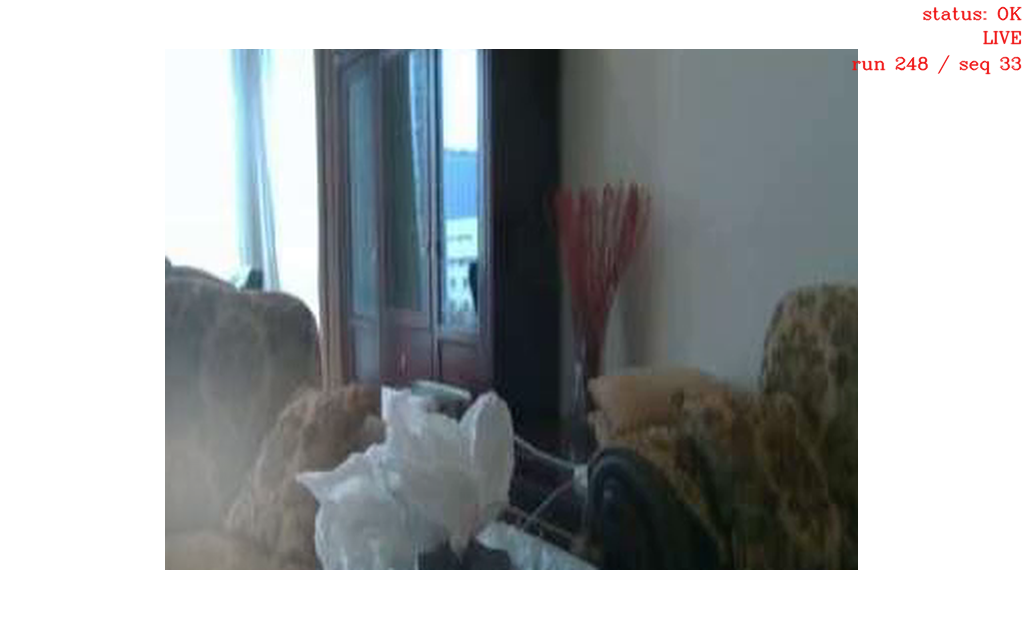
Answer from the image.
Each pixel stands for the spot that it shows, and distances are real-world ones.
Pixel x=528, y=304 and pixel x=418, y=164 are 85cm apart.
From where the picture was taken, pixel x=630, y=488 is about 171cm away.
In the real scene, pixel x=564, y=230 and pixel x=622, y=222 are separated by 24cm, point to point.
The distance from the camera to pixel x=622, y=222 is 285cm.
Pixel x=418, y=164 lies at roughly 340cm from the camera.
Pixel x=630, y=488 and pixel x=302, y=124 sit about 329cm from each other.
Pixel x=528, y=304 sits 309cm from the camera.
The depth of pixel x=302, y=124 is 423cm.
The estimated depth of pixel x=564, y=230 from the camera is 286cm.
